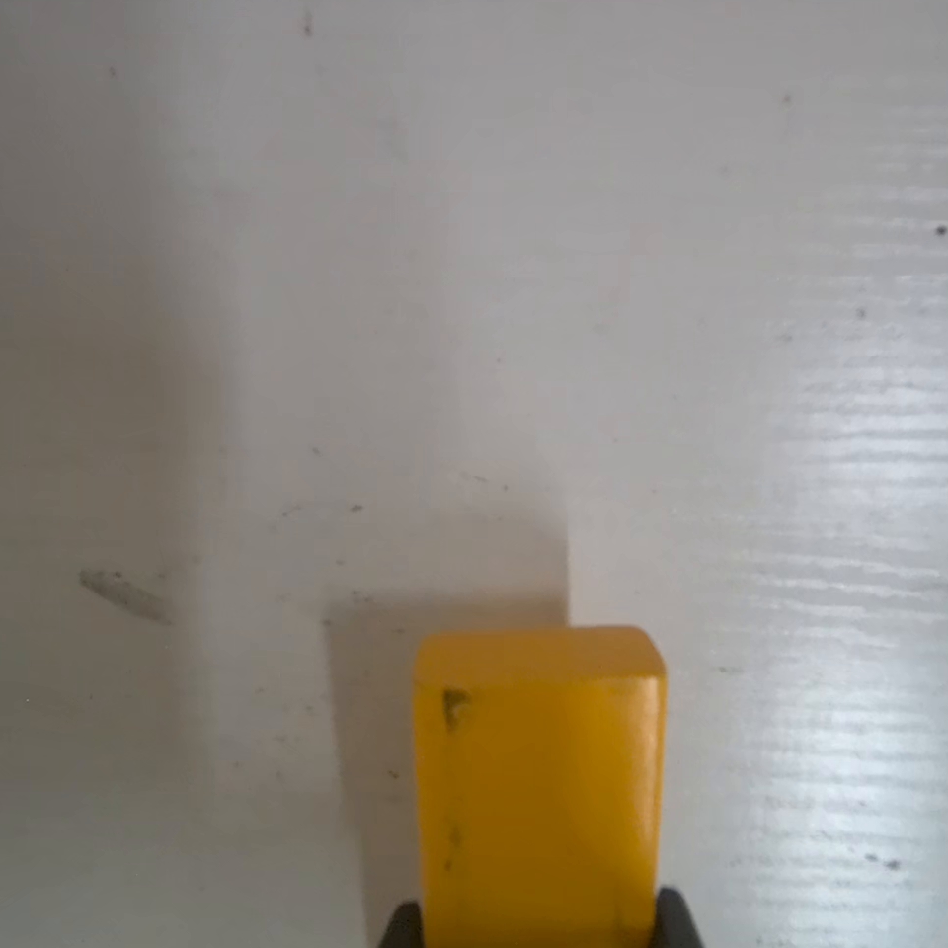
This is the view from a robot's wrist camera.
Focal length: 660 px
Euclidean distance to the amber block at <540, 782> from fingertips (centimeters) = 3.1
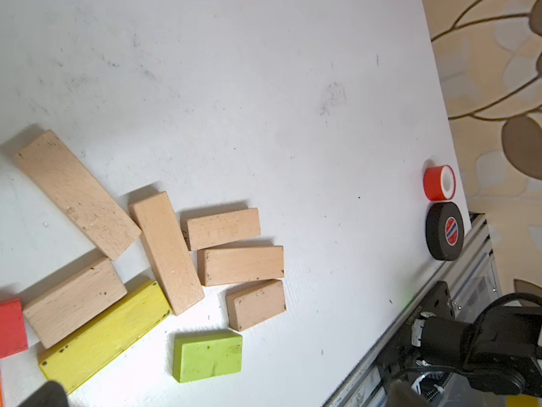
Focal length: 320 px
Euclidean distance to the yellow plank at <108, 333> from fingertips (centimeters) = 15.7
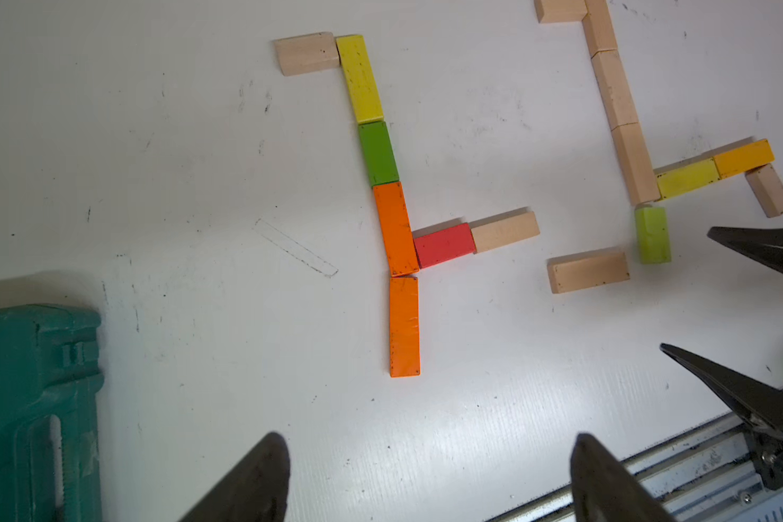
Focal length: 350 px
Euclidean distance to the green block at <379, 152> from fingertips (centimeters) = 30.8
